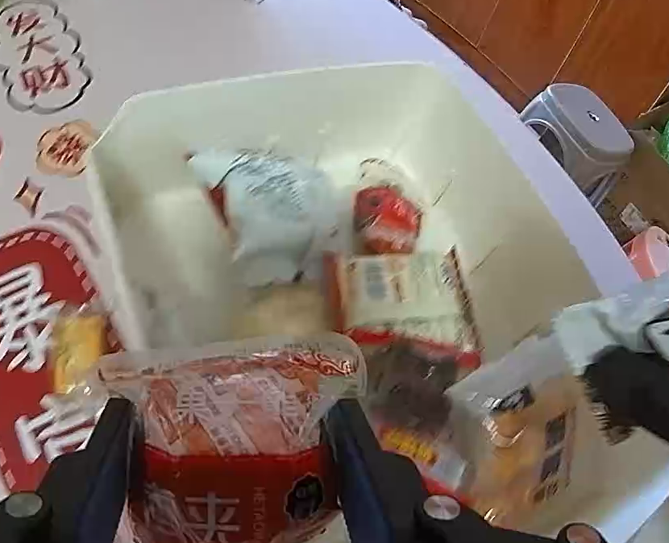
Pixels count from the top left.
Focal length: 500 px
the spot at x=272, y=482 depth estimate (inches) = 3.6
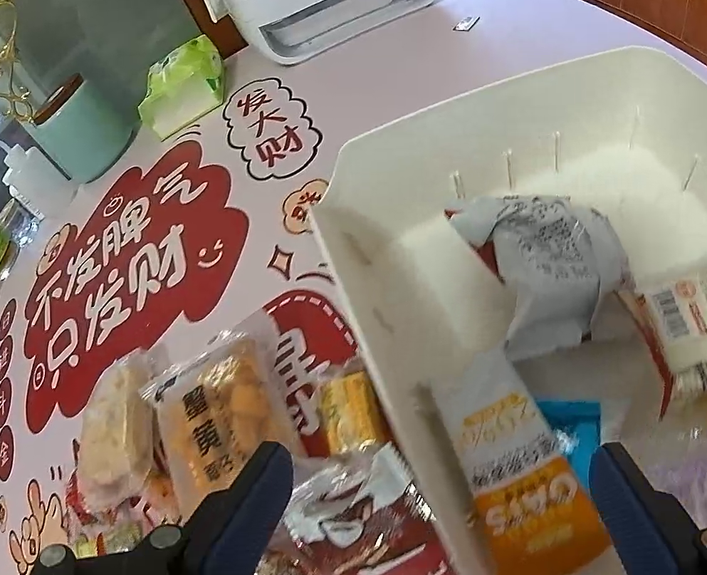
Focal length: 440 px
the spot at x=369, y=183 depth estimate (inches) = 9.8
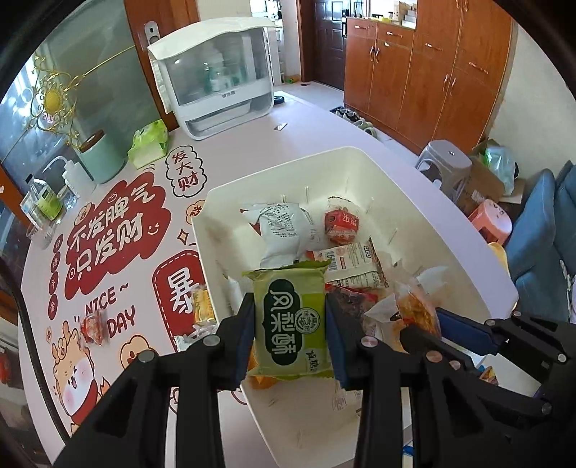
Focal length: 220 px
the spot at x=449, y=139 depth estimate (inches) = 45.1
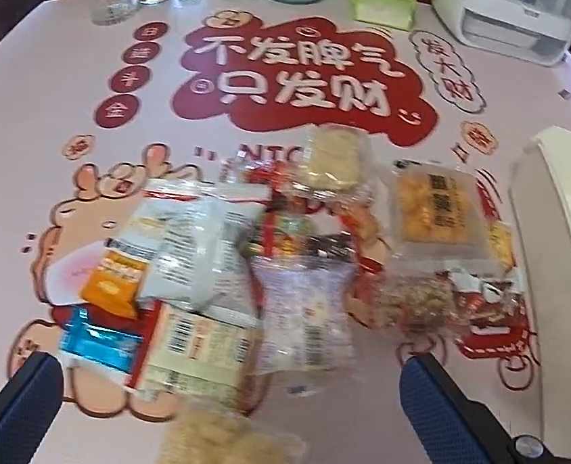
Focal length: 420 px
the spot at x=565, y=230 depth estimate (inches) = 11.6
